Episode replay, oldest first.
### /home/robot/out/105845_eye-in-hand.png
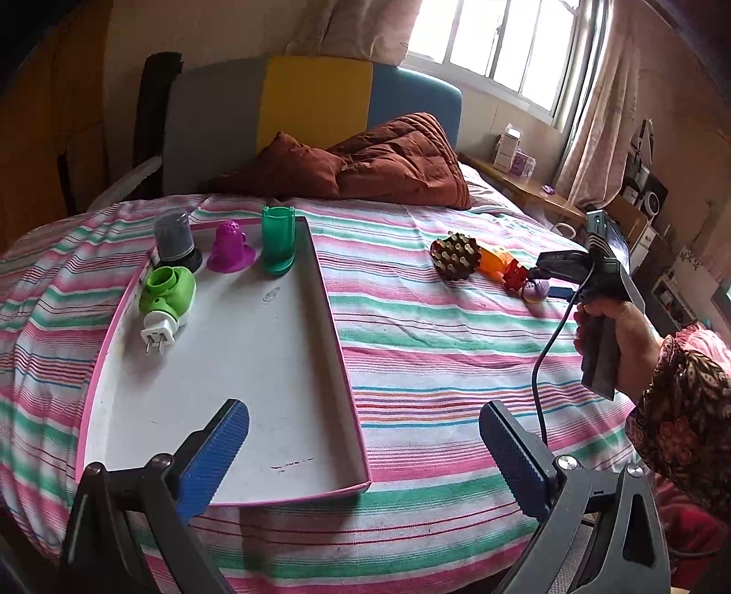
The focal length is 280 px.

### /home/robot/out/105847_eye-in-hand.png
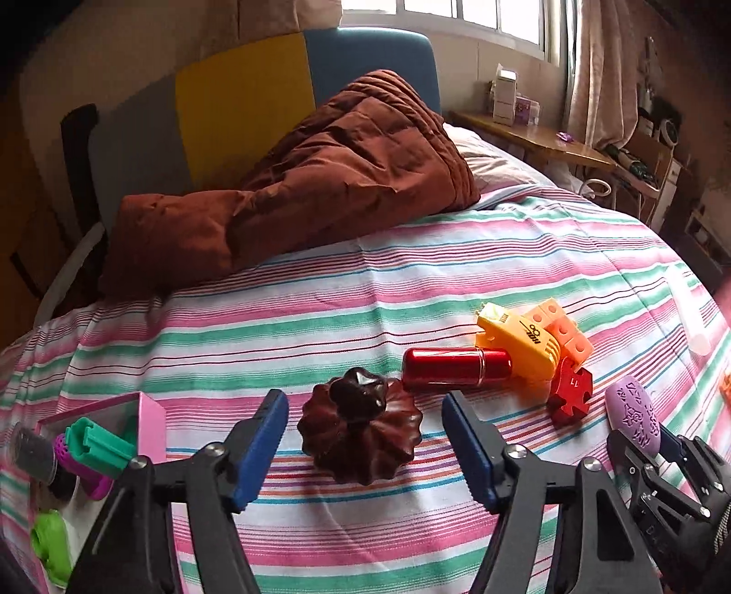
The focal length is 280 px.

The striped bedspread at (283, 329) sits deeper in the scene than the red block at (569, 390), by 6.2 centimeters.
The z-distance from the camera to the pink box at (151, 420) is 13.8 centimeters.
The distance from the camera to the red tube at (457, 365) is 16.4 centimeters.
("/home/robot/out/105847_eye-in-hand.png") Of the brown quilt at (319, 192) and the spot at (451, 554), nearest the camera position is the spot at (451, 554).
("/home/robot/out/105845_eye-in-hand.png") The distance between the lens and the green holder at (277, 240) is 27.5 centimeters.
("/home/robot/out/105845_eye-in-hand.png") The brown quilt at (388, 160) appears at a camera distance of 46.9 centimeters.
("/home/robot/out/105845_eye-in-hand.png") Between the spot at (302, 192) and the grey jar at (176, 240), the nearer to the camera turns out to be the grey jar at (176, 240).
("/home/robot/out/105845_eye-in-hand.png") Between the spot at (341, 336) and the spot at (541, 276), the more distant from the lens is the spot at (541, 276).
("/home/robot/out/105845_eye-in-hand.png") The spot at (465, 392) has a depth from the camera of 22.0 centimeters.
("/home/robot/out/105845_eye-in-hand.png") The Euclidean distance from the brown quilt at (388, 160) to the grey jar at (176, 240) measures 40.1 centimeters.
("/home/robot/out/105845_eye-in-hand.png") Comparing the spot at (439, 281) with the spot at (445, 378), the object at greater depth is the spot at (439, 281).
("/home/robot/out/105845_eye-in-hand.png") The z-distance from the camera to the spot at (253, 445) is 15.9 centimeters.
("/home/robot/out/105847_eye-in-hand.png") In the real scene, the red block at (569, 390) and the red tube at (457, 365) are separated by 8.9 centimeters, point to point.
